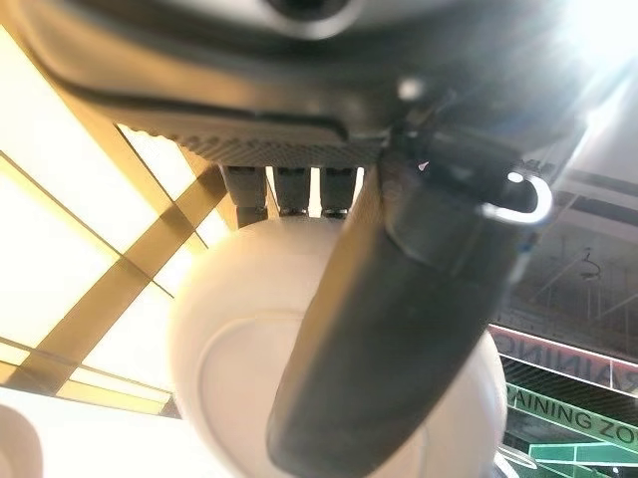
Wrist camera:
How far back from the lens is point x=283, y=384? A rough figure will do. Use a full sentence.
Point x=283, y=384 lies at roughly 85 millimeters from the camera.
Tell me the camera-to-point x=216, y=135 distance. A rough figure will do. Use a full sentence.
Point x=216, y=135 appears at a camera distance of 63 millimeters.
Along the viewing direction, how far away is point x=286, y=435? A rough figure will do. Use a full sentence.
Seen from the camera, point x=286, y=435 lies at a depth of 82 millimeters.
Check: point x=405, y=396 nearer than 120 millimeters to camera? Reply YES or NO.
YES
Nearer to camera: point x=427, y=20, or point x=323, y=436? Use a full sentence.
Of point x=427, y=20 and point x=323, y=436, nearest the camera position is point x=427, y=20.
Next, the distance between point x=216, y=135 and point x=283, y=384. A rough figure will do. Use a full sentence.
The vector from point x=216, y=135 to point x=283, y=384 has a length of 66 millimeters.
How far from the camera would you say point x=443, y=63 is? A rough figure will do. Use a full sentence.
The distance between the lens and point x=443, y=63 is 45 millimeters.
